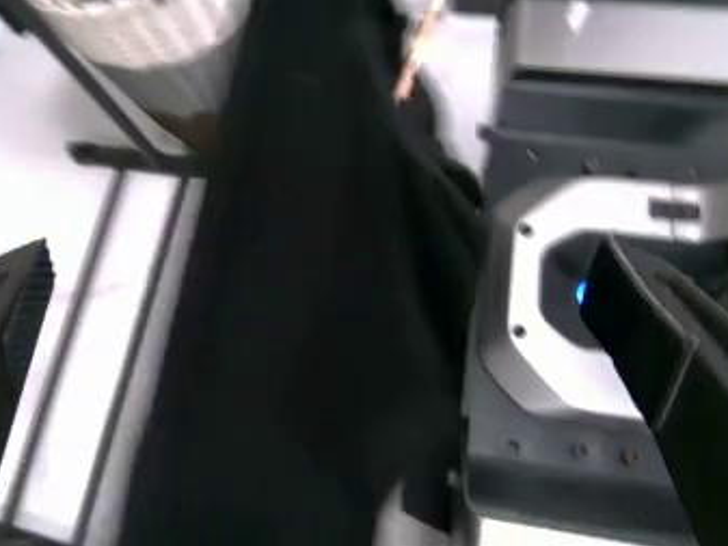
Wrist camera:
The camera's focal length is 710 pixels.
- Distance between point (690, 33) and point (666, 236) please
[A] 130 mm [B] 274 mm
- [A]
- What's the range from the camera to point (657, 104)?
[A] 810 mm [B] 449 mm
- [B]
- checking depth order, point (48, 141) or point (9, 540) nearer the camera?
[A] point (48, 141) [B] point (9, 540)
- [B]
- Which sits in front relative to the camera, point (690, 33) or point (85, 426)?
[A] point (85, 426) [B] point (690, 33)
- [B]
- What's the camera's distance to point (666, 236)?
[A] 425 mm [B] 885 mm
- [A]
